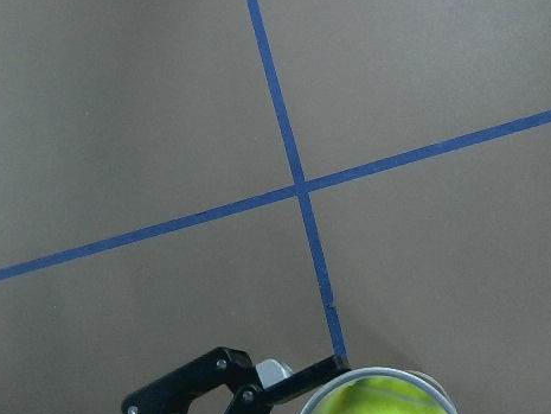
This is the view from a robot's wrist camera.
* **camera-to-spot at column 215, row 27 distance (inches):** 20.9
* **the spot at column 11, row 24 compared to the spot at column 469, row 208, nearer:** spot at column 469, row 208
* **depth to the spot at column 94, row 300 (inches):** 20.1
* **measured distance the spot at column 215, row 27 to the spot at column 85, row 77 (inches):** 5.5
